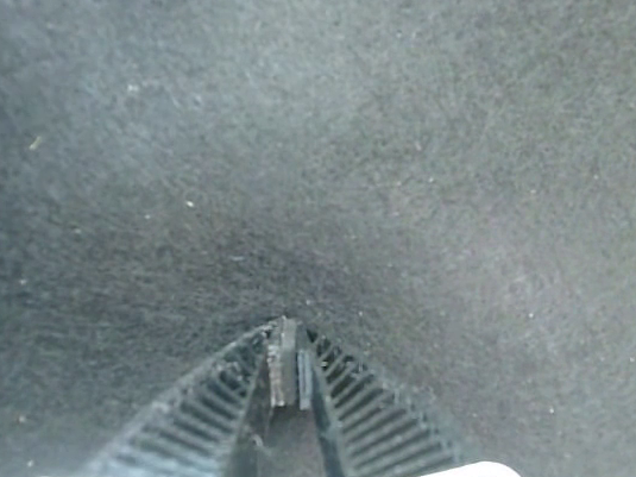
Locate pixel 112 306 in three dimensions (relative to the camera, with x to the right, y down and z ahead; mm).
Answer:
(-50, 17, 132)

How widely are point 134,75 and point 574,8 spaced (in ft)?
0.329

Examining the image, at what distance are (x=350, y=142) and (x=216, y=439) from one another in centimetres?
7.6

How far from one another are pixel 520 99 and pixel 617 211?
0.036 meters

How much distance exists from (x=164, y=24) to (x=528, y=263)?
0.335 feet

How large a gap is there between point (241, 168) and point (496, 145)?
62 millimetres

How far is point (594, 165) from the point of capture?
0.131 meters

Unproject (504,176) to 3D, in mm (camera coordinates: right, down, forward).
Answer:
(45, -15, 131)

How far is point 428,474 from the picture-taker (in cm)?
9.5

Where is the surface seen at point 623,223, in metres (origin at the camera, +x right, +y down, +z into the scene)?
(0.074, -0.004, 0.131)

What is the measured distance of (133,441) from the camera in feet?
0.326

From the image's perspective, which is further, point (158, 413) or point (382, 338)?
point (382, 338)

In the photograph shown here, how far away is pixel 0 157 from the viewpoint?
12.2 cm

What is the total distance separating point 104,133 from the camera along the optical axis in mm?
126

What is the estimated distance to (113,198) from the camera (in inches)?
5.06

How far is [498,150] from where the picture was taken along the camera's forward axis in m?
0.130

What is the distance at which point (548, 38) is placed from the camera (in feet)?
0.406

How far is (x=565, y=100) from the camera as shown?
0.130 meters

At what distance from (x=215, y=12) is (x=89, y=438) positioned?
0.347 feet
